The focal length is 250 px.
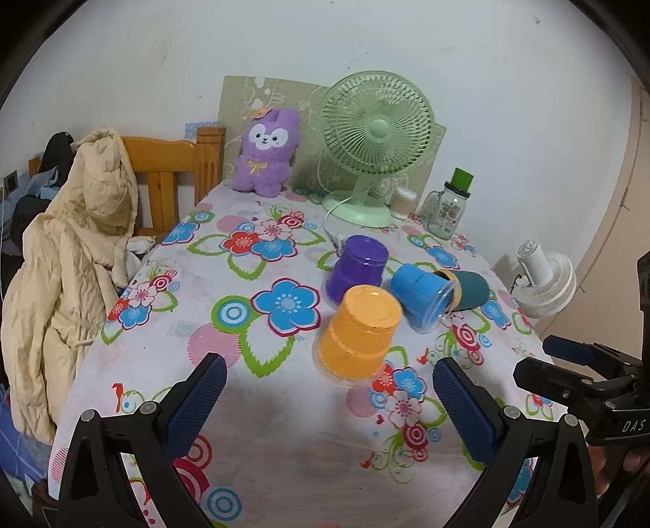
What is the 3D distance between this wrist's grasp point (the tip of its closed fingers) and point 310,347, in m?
0.14

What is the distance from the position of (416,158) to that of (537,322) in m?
1.20

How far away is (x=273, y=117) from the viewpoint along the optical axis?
1.582ft

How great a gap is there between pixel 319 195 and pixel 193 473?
0.62 metres

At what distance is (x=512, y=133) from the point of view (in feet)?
1.69

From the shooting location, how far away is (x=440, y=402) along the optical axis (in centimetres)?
23.3

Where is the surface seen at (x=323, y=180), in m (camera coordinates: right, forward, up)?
(-0.013, 0.635, 0.277)

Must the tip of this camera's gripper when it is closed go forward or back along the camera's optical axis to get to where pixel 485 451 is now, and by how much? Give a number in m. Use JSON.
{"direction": "back", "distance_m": 0.075}

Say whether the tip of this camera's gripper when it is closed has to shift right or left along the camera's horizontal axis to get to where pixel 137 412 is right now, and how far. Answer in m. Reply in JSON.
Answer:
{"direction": "left", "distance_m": 0.065}

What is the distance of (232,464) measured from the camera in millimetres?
148

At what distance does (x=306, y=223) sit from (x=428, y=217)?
354 mm

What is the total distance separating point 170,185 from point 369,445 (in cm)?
73.4

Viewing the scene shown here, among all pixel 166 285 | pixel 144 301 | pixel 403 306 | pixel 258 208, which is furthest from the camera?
pixel 258 208

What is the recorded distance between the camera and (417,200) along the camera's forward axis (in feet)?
2.21

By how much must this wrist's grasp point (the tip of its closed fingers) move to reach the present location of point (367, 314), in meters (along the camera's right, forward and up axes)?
(0.032, 0.071, 0.009)

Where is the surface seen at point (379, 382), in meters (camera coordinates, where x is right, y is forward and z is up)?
(0.053, 0.242, -0.103)

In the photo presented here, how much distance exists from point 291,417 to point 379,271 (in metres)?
0.18

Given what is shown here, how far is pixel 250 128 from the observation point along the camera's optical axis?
0.48 meters

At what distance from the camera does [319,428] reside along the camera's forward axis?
192mm

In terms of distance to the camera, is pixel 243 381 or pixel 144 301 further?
pixel 144 301

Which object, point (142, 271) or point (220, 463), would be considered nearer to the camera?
point (220, 463)

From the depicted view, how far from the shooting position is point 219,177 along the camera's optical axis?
569 mm

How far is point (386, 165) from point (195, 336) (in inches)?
16.59

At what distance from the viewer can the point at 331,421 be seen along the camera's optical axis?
0.20 metres

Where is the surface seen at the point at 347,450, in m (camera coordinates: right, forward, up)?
(0.017, 0.180, -0.143)

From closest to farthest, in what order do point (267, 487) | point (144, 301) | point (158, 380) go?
point (267, 487), point (158, 380), point (144, 301)

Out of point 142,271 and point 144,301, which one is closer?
point 144,301
